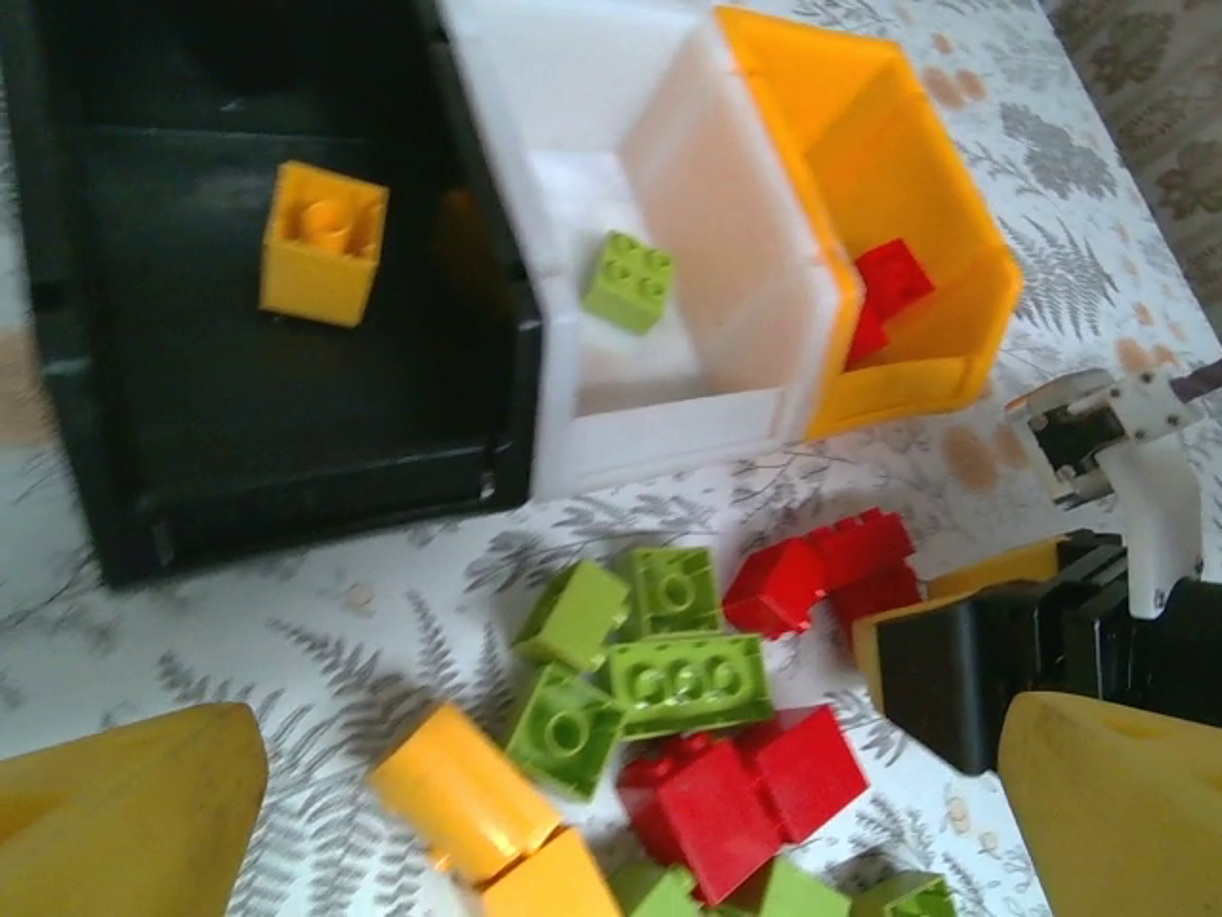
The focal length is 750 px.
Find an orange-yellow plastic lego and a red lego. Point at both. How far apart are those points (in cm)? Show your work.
Orange-yellow plastic lego: at (329, 214), depth: about 23.8 cm
Red lego: at (697, 812), depth: about 23.0 cm
Difference across the image: about 22.2 cm
Depth difference = 23.8 - 23.0 = 0.8 cm
Distance = sqrt(difference across the image^2 + depth difference^2) = sqrt(22.2^2 + 0.8^2) = 22.2 cm
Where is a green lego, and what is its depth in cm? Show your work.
Position in the image: (631, 285)
Edge pixels: (615, 324), (647, 244)
Span in the image = sqrt((647 - 615)^2 + (324 - 244)^2) = 86 px
Physical span: about 3.7 cm
Distance = focal length * physical span / span in the image = 750 * 3.7 / 86 = 32.3 cm
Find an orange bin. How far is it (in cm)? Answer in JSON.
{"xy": [875, 170], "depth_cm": 38.1}
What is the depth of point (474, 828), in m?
0.20
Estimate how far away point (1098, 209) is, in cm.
57.4
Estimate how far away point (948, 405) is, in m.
0.36
